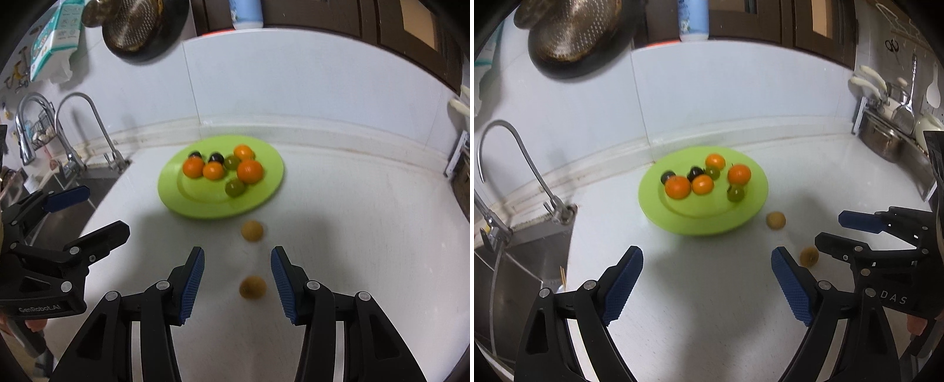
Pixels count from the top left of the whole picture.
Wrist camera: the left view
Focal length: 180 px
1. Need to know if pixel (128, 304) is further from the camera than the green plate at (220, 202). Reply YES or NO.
NO.
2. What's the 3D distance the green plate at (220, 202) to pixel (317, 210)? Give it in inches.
They're about 5.6 inches apart.
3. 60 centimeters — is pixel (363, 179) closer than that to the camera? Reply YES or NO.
YES.
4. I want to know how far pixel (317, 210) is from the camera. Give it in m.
Pixel (317, 210) sits about 0.244 meters away.
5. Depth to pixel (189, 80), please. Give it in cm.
About 30.6 centimeters from the camera.
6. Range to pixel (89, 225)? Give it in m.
About 0.272 meters from the camera.
